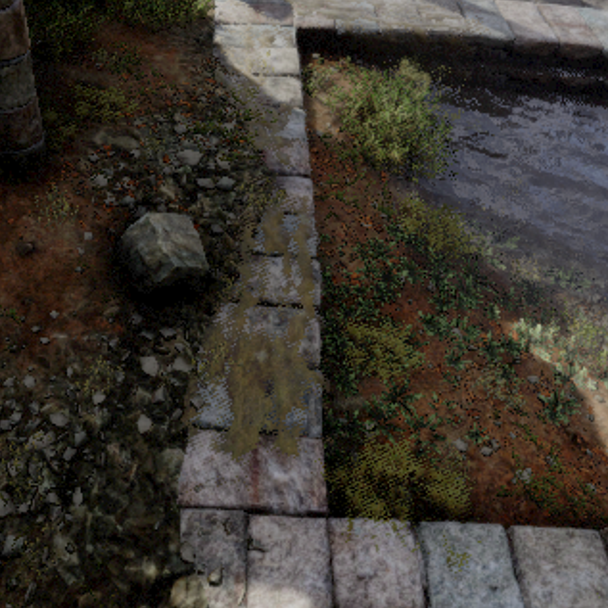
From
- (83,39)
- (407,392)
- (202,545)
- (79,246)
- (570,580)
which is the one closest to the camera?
(202,545)

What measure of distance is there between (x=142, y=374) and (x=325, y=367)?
169 centimetres

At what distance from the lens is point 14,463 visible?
171 inches

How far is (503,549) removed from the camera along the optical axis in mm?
5104

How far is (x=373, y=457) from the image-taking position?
5456 millimetres

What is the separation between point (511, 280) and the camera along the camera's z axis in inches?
288

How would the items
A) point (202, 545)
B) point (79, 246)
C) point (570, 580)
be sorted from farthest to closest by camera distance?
1. point (79, 246)
2. point (570, 580)
3. point (202, 545)

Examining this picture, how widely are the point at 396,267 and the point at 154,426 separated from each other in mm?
3216

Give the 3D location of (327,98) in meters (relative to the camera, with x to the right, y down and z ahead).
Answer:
(0.30, -2.85, 8.33)

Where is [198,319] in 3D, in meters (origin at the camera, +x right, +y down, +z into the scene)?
(-1.00, 0.13, 5.72)

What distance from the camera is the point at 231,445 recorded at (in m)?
5.12

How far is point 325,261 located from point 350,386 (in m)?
1.46

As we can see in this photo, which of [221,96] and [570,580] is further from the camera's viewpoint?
[221,96]

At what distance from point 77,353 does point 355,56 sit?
6696mm

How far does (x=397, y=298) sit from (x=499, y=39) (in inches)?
208

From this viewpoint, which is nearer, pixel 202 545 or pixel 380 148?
pixel 202 545

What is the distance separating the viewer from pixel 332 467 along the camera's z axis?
5.18m

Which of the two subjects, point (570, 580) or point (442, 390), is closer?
point (570, 580)

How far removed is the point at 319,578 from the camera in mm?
4760

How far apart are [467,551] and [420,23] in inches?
295

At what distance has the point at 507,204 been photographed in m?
8.21

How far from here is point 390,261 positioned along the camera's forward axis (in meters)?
7.00

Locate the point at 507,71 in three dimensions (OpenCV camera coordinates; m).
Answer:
(3.19, -3.75, 10.05)
